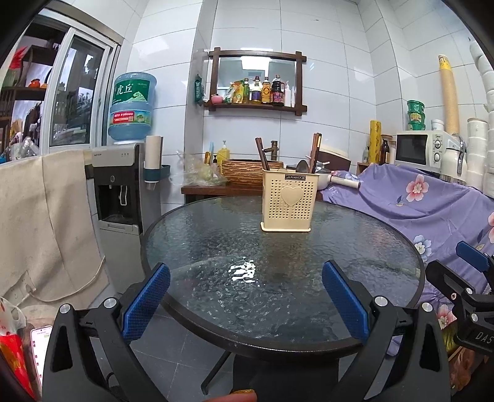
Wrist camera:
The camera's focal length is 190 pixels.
1. How wide must the gripper open to fit around the basket @ (289, 193)?
Options: 31 mm | 64 mm | 136 mm | 286 mm
136 mm
2. Which is nearer to the camera, would you say: the purple flowered cloth or the basket @ (289, 193)?
Options: the basket | the purple flowered cloth
the basket
3. Give an estimate of the distance between the basket @ (289, 193) and the purple flowered cloth @ (393, 200).
Options: 574 mm | 409 mm | 806 mm | 291 mm
806 mm
